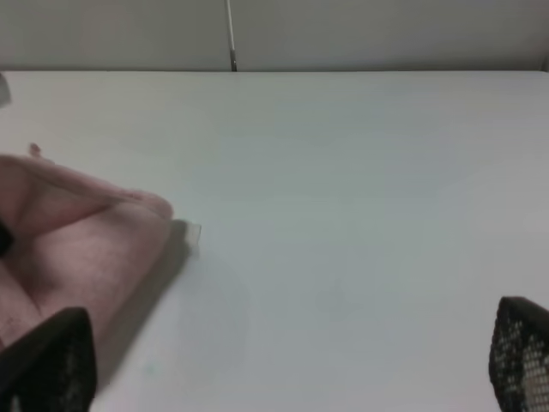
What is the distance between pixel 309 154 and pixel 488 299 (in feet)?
0.75

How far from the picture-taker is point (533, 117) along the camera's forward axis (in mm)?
582

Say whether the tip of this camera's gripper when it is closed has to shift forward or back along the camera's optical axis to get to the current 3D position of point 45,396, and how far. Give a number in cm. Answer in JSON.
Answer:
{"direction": "back", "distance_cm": 2.4}

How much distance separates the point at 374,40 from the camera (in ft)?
2.19

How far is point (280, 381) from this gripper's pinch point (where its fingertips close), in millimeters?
272

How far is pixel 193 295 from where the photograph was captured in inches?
16.83

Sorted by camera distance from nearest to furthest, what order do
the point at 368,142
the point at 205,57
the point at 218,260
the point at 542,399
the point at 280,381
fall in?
the point at 542,399 < the point at 280,381 < the point at 218,260 < the point at 368,142 < the point at 205,57

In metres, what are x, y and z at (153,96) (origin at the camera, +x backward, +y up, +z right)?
(-0.635, 0.139, -0.146)

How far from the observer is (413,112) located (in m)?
0.59

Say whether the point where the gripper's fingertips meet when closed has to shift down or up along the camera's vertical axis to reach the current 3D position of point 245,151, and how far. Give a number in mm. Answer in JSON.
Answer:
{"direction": "up", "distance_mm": 94}

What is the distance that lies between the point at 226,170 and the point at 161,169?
0.07m

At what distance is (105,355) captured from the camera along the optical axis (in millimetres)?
392

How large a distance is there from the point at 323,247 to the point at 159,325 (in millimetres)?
155

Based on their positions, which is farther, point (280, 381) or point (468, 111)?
point (468, 111)

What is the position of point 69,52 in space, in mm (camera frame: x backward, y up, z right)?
(-707, 213, -275)

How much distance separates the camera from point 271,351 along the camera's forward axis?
1.285 feet

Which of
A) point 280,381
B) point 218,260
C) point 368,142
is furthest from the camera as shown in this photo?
point 368,142

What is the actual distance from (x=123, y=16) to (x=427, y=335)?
1.723ft

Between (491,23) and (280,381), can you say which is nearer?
(280,381)

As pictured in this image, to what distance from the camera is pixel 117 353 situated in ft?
1.29

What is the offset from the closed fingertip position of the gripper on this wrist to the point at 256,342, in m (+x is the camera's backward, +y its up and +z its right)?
(-0.277, -0.071, -0.017)

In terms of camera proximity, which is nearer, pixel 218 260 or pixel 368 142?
pixel 218 260

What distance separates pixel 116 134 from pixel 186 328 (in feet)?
0.90

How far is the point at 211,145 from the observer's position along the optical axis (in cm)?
56.3

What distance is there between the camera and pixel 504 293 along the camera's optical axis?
0.42 meters

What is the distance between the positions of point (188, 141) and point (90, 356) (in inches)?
18.40

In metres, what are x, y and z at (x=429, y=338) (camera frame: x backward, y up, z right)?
(-0.396, -0.097, 0.119)
